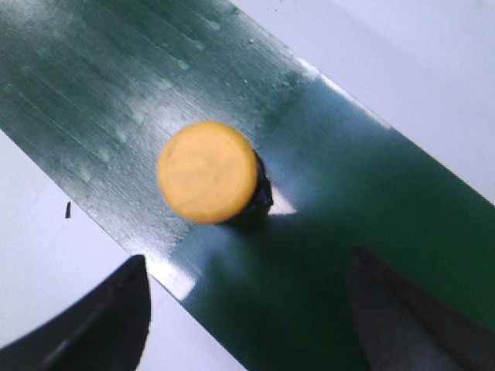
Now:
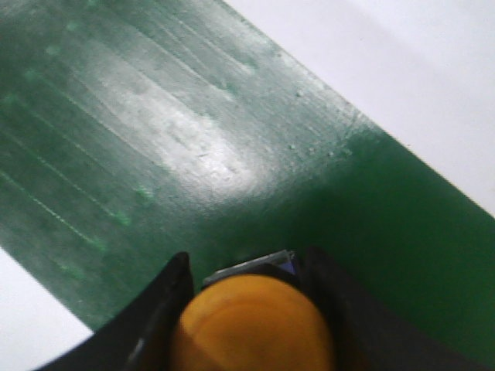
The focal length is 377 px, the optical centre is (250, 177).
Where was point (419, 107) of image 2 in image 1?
[427, 115]
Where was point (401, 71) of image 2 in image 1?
[410, 86]
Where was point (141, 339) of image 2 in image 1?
on the gripper
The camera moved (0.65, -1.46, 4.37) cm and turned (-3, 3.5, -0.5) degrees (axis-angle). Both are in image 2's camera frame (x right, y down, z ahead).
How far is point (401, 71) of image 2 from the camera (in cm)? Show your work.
In image 1: (410, 86)
Lens distortion: small
With the camera's turn undone = (410, 86) rotated by (3, -3.5, 0.5) degrees = (386, 69)
Shift in x = 386 - 401 = -15 px
Pixels from centre = 386 - 250 = 136 px
Depth = (focal length · move right - pixels from centre · move ahead) / shift = (377 · 0.65 - 136 · 4.37) / (-15) = (245.05 - 594.32) / (-15) = -349.27 / (-15) = 23.3 cm
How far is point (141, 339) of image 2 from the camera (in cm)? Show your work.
In image 1: it moves with the camera, so can't triangulate
Estimated depth ≈ 7.1 cm
